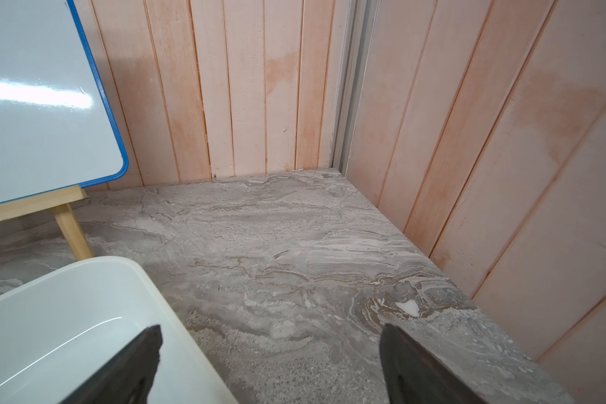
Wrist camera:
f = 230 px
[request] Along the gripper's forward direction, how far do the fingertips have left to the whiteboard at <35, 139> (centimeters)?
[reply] 18.3 centimeters
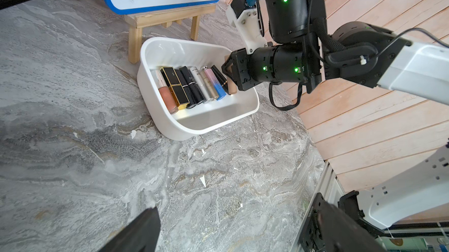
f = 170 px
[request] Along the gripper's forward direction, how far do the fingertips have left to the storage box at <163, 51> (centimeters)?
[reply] 23.4 centimeters
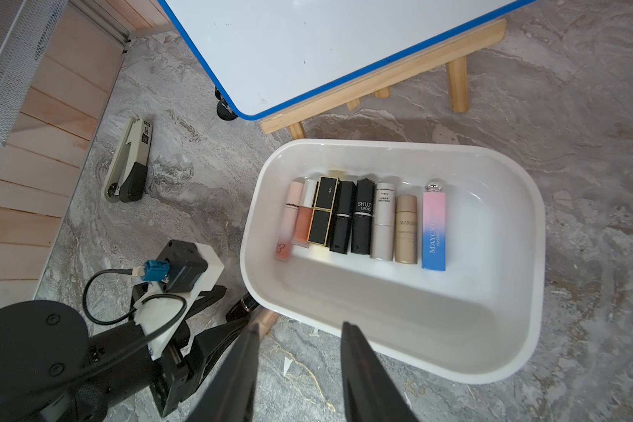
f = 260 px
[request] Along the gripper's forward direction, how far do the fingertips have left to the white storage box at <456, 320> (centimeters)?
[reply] 9.8 centimeters
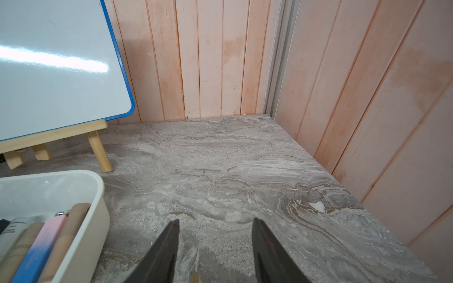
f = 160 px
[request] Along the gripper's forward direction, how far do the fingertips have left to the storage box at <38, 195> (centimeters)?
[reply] 9.2 centimeters
